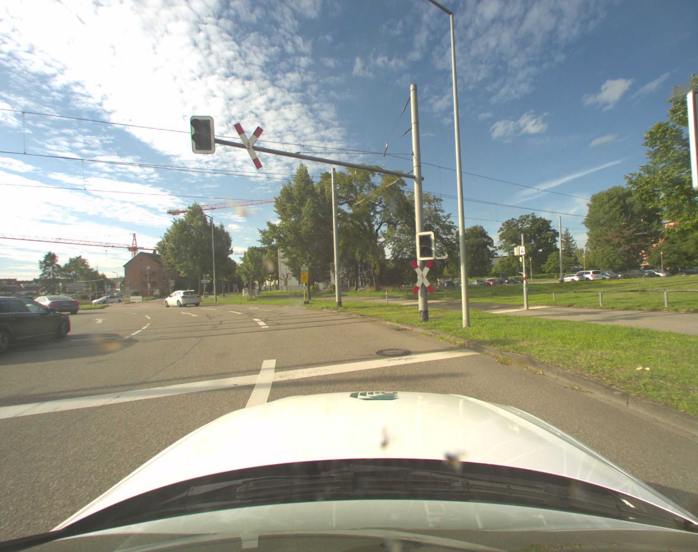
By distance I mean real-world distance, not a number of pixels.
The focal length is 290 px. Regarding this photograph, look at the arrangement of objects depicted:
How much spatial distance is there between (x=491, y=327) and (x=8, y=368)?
36.2 ft

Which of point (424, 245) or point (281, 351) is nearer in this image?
point (281, 351)

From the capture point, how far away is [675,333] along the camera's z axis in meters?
5.95

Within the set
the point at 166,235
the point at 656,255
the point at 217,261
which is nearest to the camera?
the point at 166,235

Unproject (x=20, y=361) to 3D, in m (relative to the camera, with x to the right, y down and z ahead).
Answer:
(-7.32, 1.89, 7.08)

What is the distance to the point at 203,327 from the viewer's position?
12.1 metres

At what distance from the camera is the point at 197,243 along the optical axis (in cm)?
3538

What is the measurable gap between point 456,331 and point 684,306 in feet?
28.7

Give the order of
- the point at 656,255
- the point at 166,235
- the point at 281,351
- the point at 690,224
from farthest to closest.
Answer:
the point at 656,255
the point at 166,235
the point at 690,224
the point at 281,351

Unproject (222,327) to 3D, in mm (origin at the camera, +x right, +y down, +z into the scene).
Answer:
(-4937, 2003, 11908)

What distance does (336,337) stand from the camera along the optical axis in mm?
8446

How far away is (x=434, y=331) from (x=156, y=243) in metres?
36.8

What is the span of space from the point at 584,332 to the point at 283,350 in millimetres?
7130

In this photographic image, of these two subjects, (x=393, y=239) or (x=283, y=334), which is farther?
(x=393, y=239)

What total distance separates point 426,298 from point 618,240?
7391 centimetres

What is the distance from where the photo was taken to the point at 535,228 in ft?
216

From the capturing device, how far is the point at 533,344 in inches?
227

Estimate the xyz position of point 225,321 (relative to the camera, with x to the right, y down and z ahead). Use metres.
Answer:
(-5.53, 2.05, 13.67)

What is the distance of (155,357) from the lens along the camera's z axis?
6.90 m

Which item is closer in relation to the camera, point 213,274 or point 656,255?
point 213,274

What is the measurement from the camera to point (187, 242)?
35271 millimetres

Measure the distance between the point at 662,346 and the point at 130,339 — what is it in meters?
13.5

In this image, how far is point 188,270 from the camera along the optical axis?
130 ft
